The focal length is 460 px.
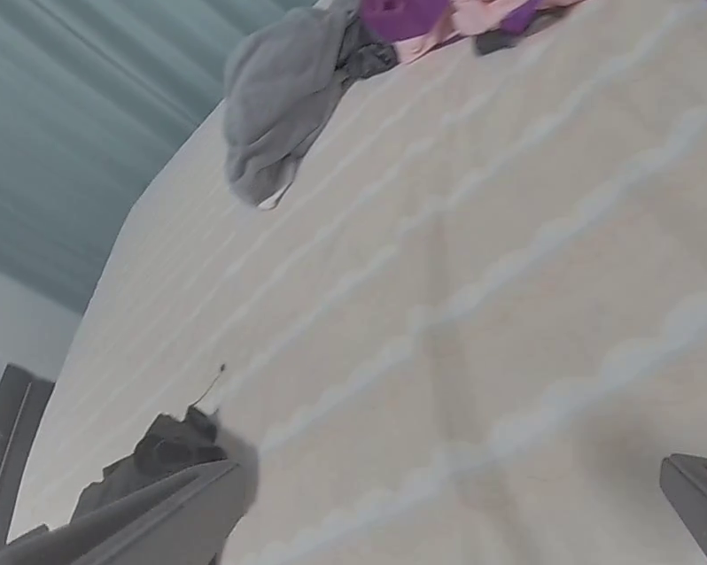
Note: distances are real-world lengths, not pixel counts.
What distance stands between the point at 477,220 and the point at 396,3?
268 millimetres

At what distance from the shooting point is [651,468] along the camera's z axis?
5.04 inches

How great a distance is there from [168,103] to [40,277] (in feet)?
4.72

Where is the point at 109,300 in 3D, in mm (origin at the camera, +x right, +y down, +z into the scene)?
(-587, 50, 1067)

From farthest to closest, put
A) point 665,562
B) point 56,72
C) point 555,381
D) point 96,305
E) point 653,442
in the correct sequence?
point 56,72 → point 96,305 → point 555,381 → point 653,442 → point 665,562

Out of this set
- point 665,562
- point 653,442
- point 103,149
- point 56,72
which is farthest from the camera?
point 103,149

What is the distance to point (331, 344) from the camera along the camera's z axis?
30.4cm

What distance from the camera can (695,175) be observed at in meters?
0.16

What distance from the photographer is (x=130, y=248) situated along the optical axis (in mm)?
1223

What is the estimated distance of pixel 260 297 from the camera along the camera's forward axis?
16.64 inches

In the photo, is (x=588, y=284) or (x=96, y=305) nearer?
(x=588, y=284)

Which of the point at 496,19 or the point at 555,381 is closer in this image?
the point at 555,381

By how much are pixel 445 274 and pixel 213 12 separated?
5.368ft

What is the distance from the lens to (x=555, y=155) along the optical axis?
0.748 feet

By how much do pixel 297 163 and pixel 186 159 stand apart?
0.86m

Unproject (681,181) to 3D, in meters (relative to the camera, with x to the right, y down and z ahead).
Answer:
(0.139, -0.042, 0.161)

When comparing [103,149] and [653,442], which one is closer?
[653,442]

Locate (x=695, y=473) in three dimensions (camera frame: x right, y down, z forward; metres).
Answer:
(0.066, 0.040, 0.073)

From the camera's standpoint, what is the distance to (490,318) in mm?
213

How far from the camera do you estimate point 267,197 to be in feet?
1.67

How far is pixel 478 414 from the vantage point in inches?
7.63

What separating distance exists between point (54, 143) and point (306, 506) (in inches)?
85.12
